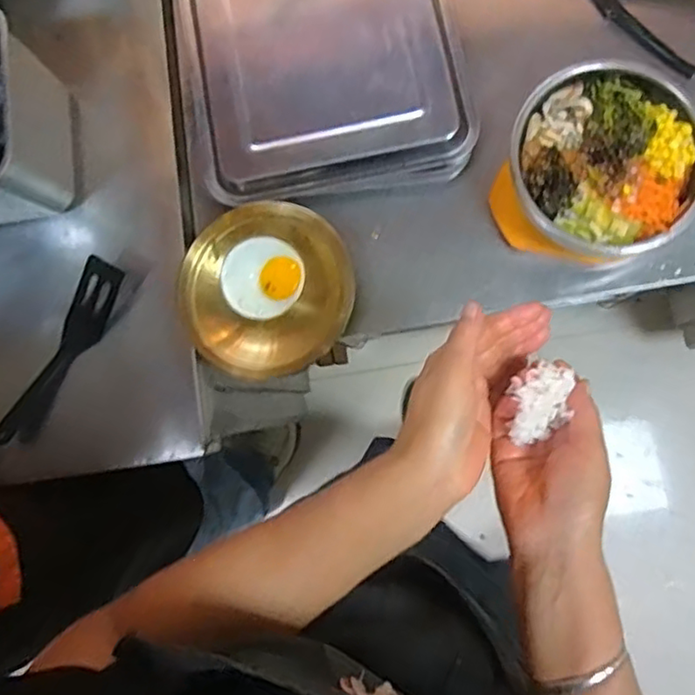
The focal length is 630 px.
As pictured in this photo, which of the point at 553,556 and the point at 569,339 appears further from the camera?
the point at 569,339

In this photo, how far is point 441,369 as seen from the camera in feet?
1.29

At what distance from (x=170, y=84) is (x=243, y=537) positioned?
0.50 meters

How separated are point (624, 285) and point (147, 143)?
53.3cm

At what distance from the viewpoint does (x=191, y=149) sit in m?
0.69

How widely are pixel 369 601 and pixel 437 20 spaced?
1.826 ft

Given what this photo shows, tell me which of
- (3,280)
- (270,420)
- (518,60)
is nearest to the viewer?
(518,60)

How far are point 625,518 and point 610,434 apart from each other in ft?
0.60

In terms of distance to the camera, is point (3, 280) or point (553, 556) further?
point (3, 280)

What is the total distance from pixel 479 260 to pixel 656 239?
7.10 inches

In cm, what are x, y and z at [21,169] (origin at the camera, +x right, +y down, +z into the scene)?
(-28.5, -16.2, 58.6)

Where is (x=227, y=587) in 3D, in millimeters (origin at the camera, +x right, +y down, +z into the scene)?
(-64, 130, 379)

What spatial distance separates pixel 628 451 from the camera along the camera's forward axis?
130.8cm

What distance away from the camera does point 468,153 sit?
2.086 feet

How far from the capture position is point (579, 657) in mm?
363

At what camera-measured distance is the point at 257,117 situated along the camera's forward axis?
65.0 centimetres

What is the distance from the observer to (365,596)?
0.50 m

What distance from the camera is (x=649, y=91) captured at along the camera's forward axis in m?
0.57

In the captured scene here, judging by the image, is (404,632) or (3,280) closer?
(404,632)

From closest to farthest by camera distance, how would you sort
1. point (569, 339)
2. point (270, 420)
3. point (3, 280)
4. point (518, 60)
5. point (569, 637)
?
point (569, 637)
point (518, 60)
point (3, 280)
point (270, 420)
point (569, 339)

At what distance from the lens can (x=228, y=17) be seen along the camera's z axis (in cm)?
67.3

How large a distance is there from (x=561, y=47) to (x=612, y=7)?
2.83 inches

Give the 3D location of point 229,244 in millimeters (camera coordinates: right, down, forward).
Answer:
(-119, -110, 668)
